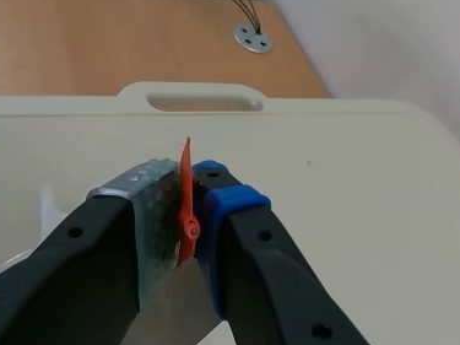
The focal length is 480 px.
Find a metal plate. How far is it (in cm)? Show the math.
Pixel: (256, 42)
Edges: (233, 30), (271, 47)
Size in the image = sqrt((271 - 233)^2 + (47 - 30)^2) = 42 px
Actual size: about 7.5 cm
Depth = focal length * actual size / size in the image = 480 * 7.5 / 42 = 85.7 cm
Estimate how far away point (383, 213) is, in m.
0.395
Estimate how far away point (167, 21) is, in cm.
80.9
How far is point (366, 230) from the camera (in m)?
0.376
